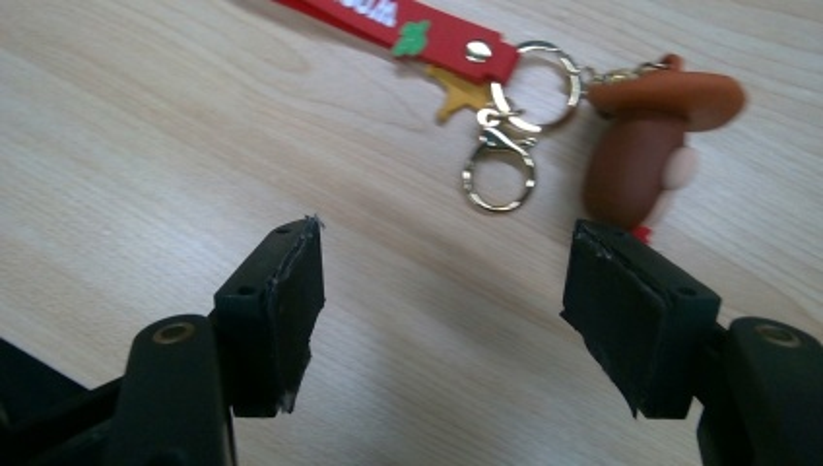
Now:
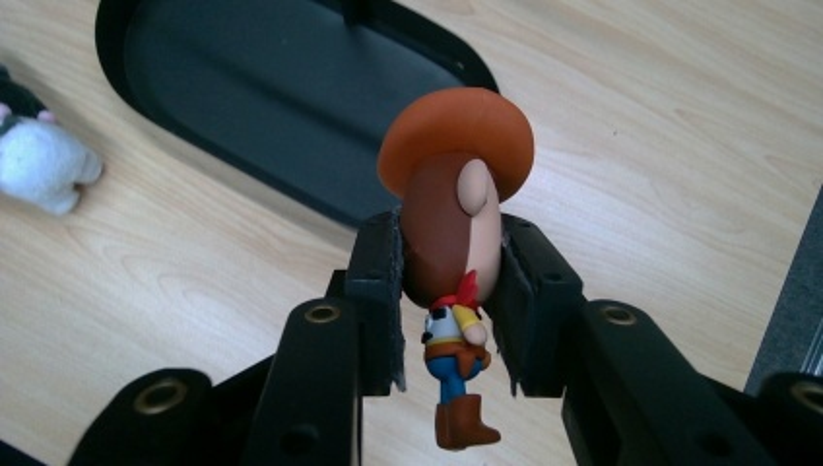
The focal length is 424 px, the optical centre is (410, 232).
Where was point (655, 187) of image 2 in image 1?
out of view
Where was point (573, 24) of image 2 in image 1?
out of view
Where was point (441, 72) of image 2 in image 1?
out of view
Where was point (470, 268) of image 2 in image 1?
moved
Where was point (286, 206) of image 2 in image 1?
out of view
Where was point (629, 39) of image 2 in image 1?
out of view
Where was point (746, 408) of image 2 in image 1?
on the gripper
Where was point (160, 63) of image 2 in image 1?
out of view
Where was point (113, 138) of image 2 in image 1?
out of view
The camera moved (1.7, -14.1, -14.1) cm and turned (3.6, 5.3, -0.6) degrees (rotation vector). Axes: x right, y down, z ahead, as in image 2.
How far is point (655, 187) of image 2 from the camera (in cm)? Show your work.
In image 1: out of view, so can't triangulate
Depth ≈ 31.1 cm
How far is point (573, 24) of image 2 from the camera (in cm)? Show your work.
In image 1: out of view, so can't triangulate
Depth ≈ 32.7 cm
